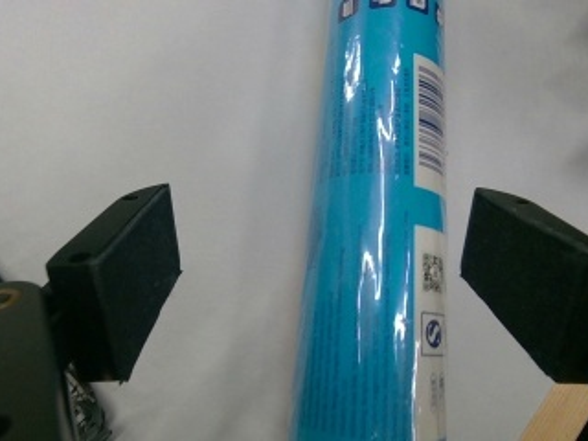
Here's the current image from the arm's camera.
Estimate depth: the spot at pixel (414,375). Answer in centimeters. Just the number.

13.7

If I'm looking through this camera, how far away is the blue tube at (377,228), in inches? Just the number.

5.9

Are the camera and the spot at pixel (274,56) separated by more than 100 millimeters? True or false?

True.

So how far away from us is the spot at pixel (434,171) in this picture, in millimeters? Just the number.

160

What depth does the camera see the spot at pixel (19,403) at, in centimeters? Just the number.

4.9

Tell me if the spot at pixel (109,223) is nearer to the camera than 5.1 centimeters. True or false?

False.

